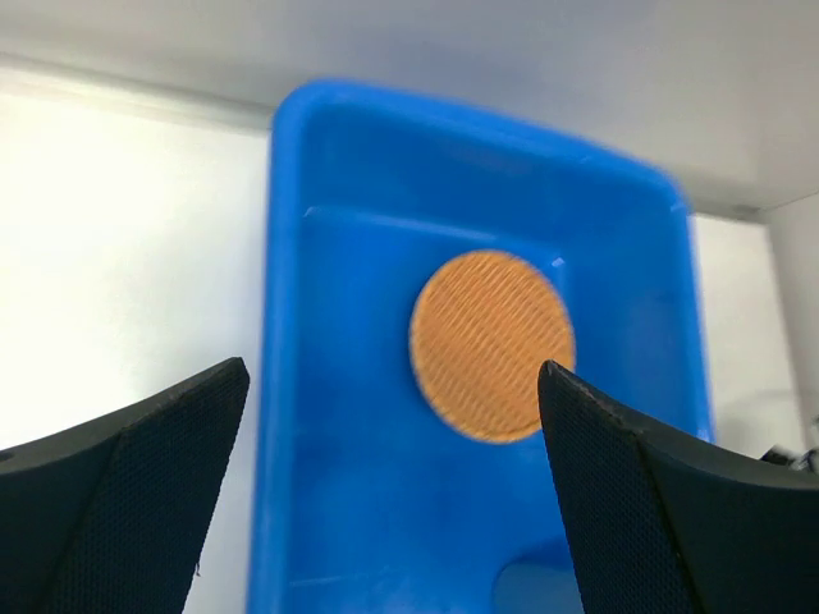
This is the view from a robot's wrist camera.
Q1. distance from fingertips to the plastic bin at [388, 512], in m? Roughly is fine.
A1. 0.33

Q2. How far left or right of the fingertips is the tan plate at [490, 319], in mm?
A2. right 81

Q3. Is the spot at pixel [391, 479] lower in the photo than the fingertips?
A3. yes

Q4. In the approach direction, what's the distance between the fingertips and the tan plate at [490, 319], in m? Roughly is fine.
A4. 0.21

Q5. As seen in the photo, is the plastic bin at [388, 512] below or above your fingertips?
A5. below

